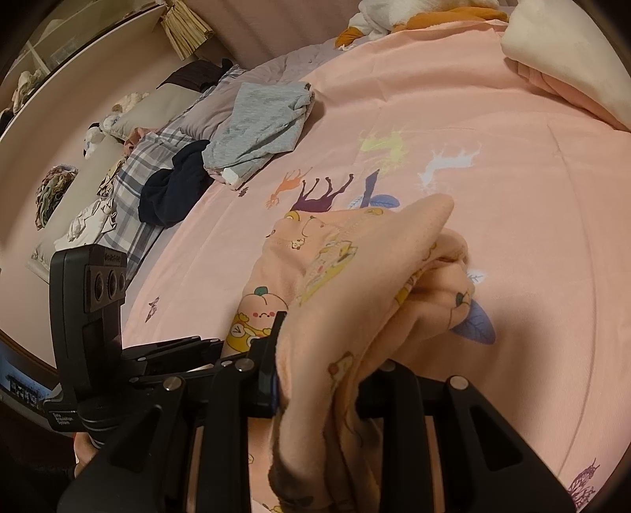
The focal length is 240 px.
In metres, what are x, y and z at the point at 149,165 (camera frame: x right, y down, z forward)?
(-0.559, -0.312, 0.626)

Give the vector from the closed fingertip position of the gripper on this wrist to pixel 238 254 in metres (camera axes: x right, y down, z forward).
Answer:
(-0.100, -0.043, 0.169)

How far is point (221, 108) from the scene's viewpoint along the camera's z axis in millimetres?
640

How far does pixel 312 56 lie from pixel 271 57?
43.4 centimetres

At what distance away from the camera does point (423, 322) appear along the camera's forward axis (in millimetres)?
93

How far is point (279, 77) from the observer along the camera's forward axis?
0.775 m

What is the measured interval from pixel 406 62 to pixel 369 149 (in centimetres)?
19.6

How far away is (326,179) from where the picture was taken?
285 millimetres

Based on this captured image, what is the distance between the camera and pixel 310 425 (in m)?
0.060

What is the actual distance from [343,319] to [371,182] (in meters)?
0.198

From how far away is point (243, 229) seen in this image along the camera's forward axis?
0.330 meters

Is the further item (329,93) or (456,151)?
(329,93)

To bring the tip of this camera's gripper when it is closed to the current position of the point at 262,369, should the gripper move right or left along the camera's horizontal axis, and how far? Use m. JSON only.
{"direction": "left", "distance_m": 0.020}

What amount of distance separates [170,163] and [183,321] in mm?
623

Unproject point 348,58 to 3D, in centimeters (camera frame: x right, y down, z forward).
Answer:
(6.0, -37.7, 33.6)

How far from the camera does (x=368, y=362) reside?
7.5 cm

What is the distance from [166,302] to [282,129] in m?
0.374

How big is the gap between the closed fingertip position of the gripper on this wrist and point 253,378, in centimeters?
6.1

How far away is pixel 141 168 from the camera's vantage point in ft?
2.009

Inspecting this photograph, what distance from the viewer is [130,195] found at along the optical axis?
577mm

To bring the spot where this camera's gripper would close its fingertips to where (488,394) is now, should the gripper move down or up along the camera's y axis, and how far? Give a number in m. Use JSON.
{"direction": "down", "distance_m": 0.037}

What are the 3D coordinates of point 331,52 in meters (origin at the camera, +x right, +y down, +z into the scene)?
(0.053, -0.746, 0.635)

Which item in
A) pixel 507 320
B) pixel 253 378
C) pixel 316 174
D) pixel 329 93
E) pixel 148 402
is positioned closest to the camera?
pixel 148 402

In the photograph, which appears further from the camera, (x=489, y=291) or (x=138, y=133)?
(x=138, y=133)

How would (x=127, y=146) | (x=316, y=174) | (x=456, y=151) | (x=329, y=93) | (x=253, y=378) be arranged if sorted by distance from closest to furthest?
(x=253, y=378) < (x=456, y=151) < (x=316, y=174) < (x=329, y=93) < (x=127, y=146)

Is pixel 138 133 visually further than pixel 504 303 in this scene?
Yes

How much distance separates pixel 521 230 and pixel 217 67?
1.456 metres
